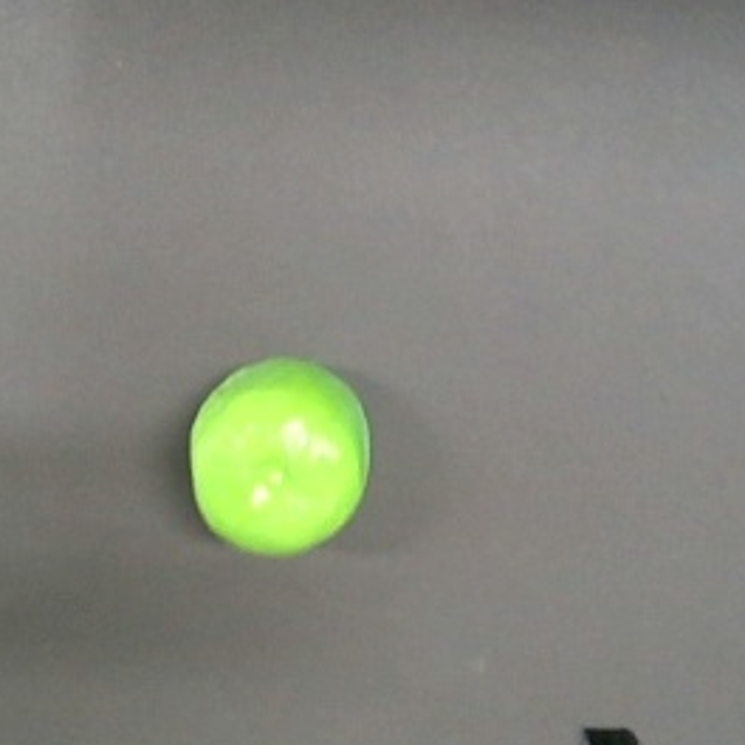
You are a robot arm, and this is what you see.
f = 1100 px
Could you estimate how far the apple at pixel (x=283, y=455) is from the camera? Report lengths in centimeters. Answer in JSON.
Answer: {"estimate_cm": 41.7}
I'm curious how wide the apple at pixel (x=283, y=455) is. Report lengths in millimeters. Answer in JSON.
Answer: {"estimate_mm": 72}
